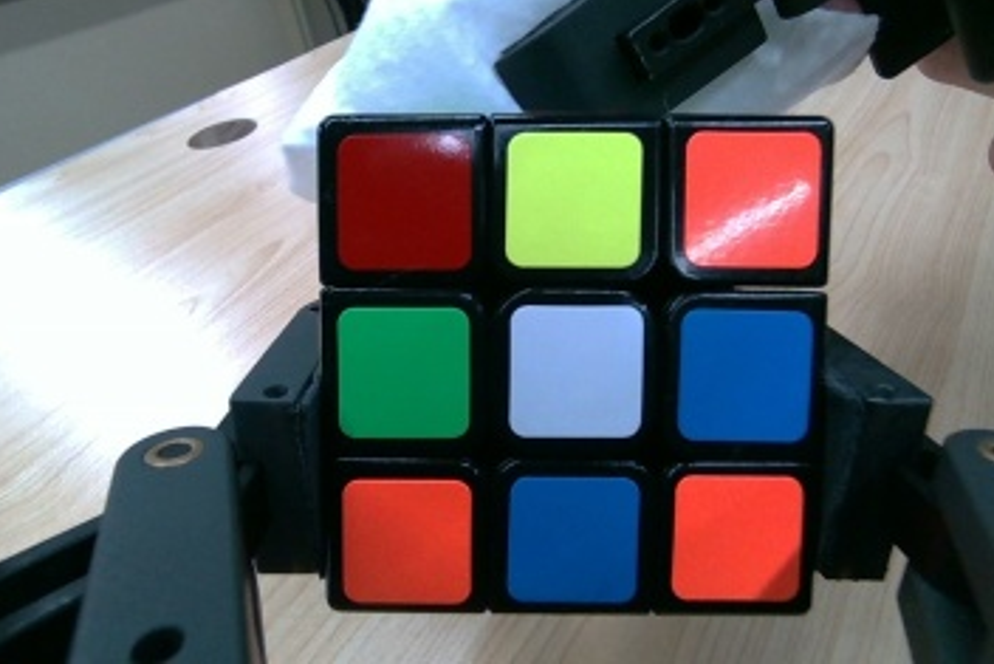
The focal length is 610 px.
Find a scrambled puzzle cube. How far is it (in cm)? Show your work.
Pixel: (574, 368)
Edges: (323, 364), (820, 364)
Apparent span = 820 - 323 = 497 px
Real span ≈ 5.9 cm
Depth = focal length × real span / apparent span = 610 × 5.9 / 497 = 7.2 cm
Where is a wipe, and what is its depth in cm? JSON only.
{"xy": [450, 57], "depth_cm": 10.9}
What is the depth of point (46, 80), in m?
1.34
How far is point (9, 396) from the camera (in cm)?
23.8
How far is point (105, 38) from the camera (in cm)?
141.3
